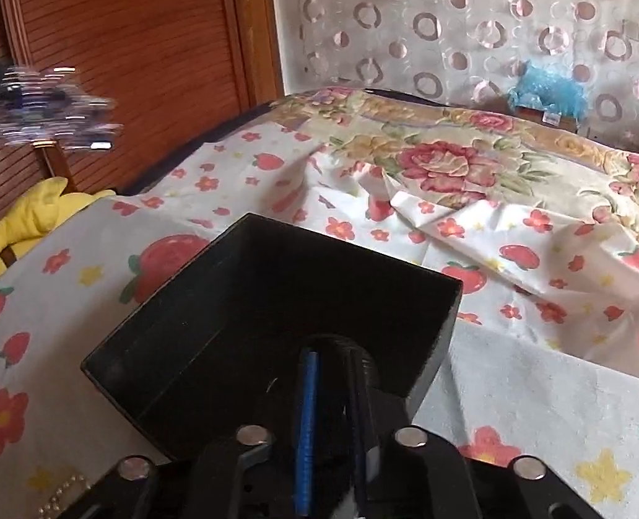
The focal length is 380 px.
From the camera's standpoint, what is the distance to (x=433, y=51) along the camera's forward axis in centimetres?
164.4

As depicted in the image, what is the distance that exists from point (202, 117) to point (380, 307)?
110.4 centimetres

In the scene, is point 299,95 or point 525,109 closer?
point 299,95

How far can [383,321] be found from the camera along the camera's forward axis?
0.604 feet

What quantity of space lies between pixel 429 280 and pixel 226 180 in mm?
738

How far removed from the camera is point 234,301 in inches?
8.67

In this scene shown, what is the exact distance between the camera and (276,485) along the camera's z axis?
2.68 inches

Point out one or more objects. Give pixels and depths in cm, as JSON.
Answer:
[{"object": "black box", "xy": [233, 320], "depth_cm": 22.3}, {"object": "wooden wardrobe", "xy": [73, 12], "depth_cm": 60.9}, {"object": "white cloth", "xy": [548, 408], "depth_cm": 16.0}]

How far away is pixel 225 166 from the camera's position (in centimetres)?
87.2

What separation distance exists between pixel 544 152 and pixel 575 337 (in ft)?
2.277

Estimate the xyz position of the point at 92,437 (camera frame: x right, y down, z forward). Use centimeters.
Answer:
(-13.1, 10.1, 17.3)

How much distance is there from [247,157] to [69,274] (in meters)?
0.688

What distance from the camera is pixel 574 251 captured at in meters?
0.585

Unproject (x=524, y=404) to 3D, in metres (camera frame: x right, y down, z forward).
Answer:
(0.105, 0.074, 0.165)

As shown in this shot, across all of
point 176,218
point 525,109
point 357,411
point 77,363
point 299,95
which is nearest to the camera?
point 357,411

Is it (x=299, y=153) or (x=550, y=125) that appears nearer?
(x=299, y=153)

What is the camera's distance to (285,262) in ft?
0.683

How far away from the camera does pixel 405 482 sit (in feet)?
0.221
